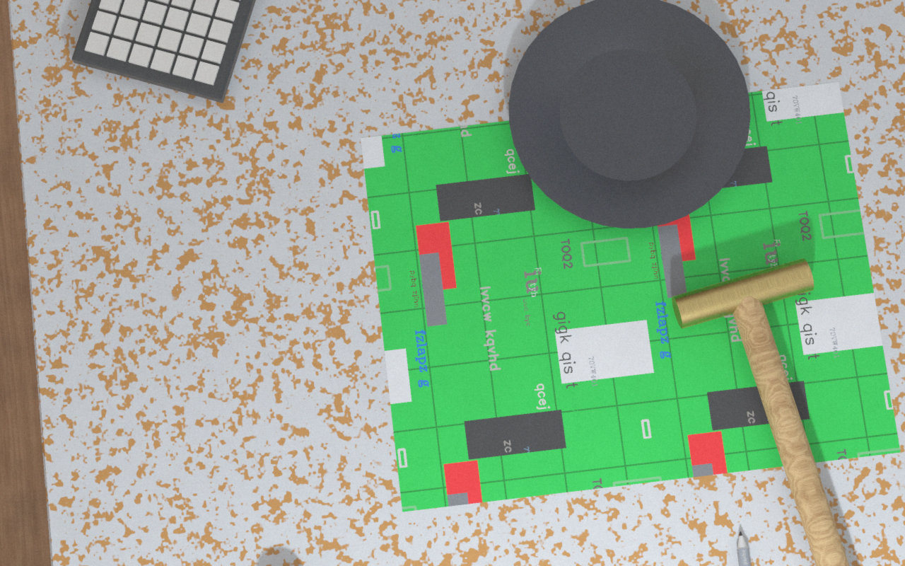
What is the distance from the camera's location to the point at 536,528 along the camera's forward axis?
1373 mm

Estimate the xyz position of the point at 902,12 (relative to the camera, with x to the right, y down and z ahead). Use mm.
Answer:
(375, -226, 1450)

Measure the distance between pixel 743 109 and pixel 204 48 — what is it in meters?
0.445

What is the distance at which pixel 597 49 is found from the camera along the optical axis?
1441mm

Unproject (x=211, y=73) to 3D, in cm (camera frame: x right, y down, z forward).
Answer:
(-19.8, -17.2, 142.9)

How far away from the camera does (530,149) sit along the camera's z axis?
4.651ft

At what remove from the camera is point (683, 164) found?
1.421 m

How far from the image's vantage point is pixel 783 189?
1.422m

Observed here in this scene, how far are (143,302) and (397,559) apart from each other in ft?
0.960

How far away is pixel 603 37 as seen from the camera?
1439 millimetres

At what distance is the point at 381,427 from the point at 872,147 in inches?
18.22

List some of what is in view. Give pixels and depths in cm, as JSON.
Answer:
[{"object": "plate", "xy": [629, 112], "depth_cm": 143.2}]

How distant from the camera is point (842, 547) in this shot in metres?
1.348

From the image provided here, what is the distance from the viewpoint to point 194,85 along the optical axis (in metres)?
1.430

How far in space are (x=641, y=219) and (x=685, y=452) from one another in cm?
19.0
